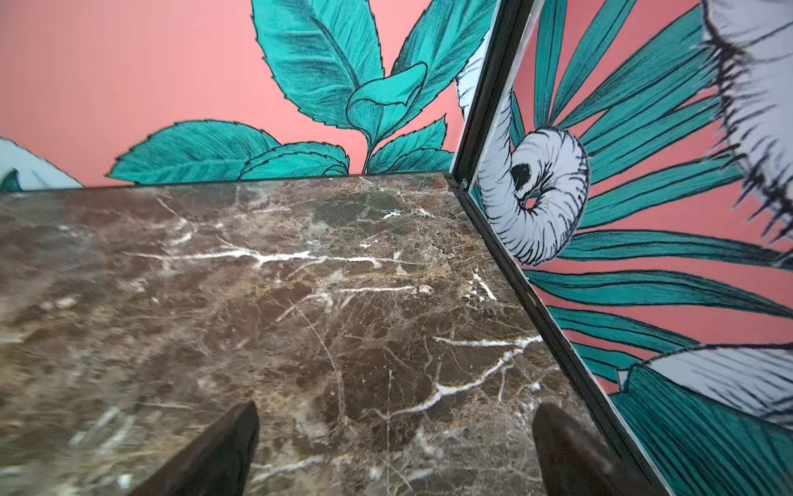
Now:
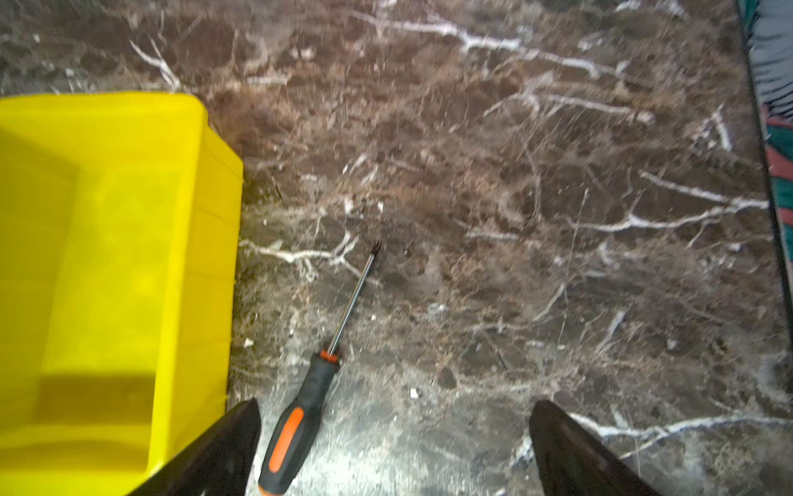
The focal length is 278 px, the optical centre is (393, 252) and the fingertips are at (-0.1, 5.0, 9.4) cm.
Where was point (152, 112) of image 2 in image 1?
out of view
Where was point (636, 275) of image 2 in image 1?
[463, 457]
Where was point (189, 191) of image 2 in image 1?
out of view
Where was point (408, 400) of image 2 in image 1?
out of view
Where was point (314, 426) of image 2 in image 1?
out of view
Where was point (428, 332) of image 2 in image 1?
out of view
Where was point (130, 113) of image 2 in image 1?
out of view
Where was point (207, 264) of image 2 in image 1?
out of view
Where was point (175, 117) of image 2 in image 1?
out of view
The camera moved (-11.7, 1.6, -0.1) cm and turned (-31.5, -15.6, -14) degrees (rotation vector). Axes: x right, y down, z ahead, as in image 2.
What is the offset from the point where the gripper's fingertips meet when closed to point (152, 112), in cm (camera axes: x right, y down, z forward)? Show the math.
Match in image 1: out of view, so can't triangulate
Estimated depth ≈ 19.3 cm
Right of the camera ≈ -16.7 cm
Down from the camera ≈ -9.2 cm
Offset = (right, down, depth) - fingertips = (-16.7, -9.2, 19.3) - (-0.1, 5.0, 9.4) = (-16.6, -14.2, 9.9) cm
Between the fingers? no
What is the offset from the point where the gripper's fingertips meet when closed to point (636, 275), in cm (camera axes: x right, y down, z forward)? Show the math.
Match in image 1: (463, 457)
Lens distortion: small
Corrected for the turn = (463, 457) rotated by (31.5, 15.6, 14) degrees = (497, 301)
Disparity in x = 497 - 636 = -139 px
Pixels from centre = 497 - 393 = 104 px
Depth = (focal length * move right - pixels from centre * move ahead) / disparity = (278 * (-11.7) - 104 * (-0.1)) / (-139) = (-3252.6 - (-10.4)) / (-139) = -3242.2 / (-139) = 23.3 cm
Right of the camera = (x - centre x) * depth / focal length = (636 - 393) * 23.3 / 278 = 20.4 cm
Down from the camera = (y - centre y) * depth / focal length = (275 - 252) * 23.3 / 278 = 1.9 cm
Offset = (right, down, depth) - fingertips = (20.4, 1.9, 23.3) - (-0.1, 5.0, 9.4) = (20.5, -3.1, 13.9) cm
Between the fingers? no
